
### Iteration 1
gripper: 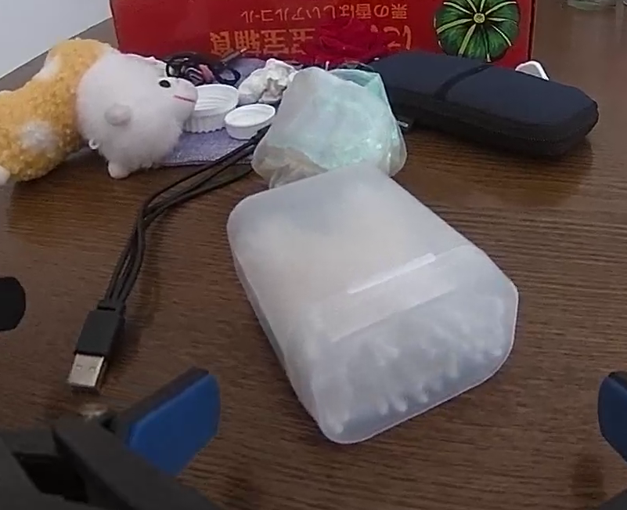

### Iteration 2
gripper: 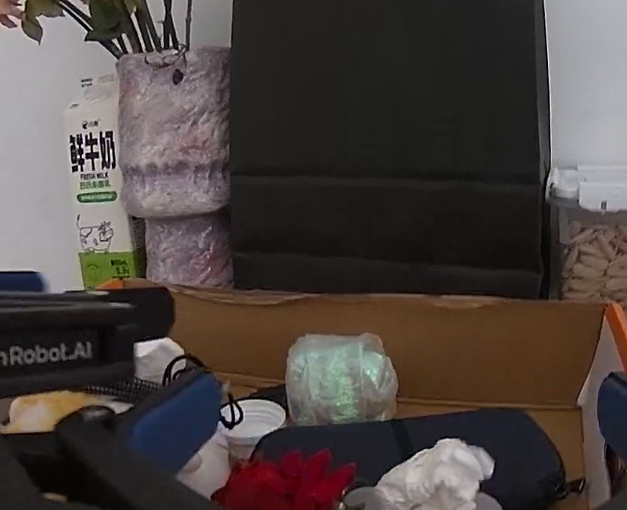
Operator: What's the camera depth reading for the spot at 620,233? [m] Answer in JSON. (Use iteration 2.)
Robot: {"value_m": 0.359}
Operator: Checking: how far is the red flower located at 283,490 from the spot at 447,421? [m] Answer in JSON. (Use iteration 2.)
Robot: {"value_m": 0.111}
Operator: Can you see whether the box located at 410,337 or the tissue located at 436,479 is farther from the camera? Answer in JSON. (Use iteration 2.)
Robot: {"value": "box"}
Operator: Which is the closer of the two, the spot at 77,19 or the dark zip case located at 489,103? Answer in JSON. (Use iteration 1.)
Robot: {"value": "dark zip case located at 489,103"}
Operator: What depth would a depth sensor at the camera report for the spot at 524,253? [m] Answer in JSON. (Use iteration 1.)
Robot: {"value_m": 0.223}
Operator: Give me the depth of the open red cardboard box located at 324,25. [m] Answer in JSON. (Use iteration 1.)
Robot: {"value_m": 0.394}
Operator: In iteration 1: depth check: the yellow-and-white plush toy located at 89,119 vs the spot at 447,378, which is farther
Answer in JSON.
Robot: {"value": "yellow-and-white plush toy located at 89,119"}
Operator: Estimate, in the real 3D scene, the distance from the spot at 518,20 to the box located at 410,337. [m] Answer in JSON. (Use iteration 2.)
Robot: {"value_m": 0.218}
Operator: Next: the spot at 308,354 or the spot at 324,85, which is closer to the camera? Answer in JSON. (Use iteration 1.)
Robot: {"value": "spot at 308,354"}
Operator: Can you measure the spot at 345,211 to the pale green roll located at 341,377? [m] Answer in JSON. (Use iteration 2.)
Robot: {"value_m": 0.183}
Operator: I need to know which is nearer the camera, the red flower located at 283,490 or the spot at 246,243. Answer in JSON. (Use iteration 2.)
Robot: {"value": "red flower located at 283,490"}
